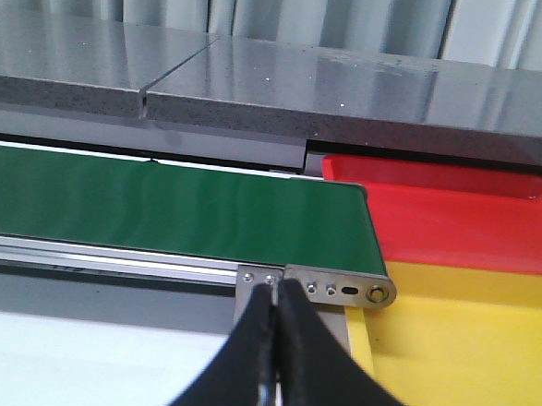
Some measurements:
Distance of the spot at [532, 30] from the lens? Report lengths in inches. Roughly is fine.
44 inches

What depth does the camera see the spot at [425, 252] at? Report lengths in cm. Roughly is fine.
49 centimeters

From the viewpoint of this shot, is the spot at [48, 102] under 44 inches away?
yes

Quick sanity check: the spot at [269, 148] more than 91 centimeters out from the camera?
no

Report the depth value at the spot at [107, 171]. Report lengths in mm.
435 millimeters

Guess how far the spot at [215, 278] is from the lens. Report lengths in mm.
331 millimeters

